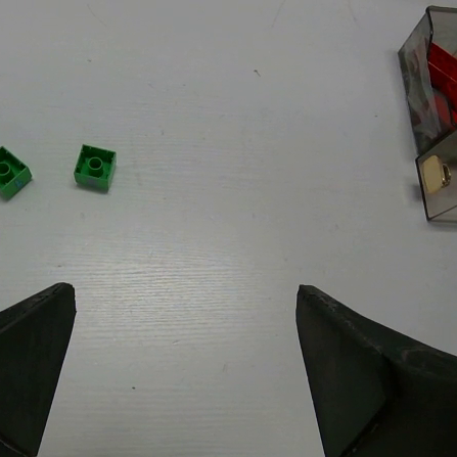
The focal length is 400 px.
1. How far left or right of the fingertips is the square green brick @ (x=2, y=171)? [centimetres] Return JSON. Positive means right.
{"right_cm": -17.3}
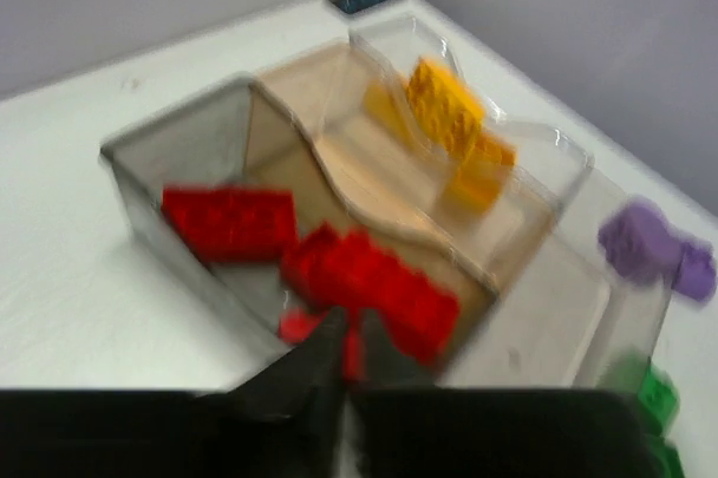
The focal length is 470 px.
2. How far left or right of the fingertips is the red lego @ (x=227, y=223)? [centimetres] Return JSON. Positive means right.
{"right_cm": -6.3}
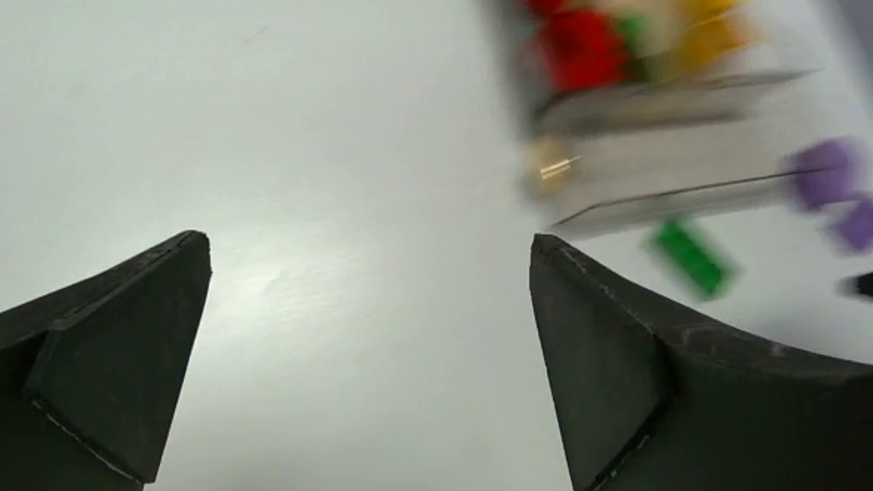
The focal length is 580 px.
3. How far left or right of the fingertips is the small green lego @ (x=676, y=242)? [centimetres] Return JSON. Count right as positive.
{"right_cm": 22.6}
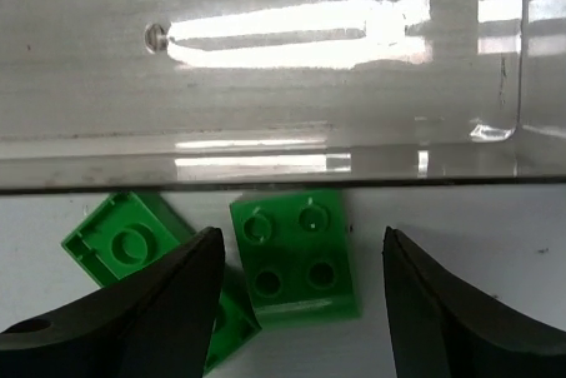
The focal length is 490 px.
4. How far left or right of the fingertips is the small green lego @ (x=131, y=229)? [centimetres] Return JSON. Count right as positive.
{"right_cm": -5.4}
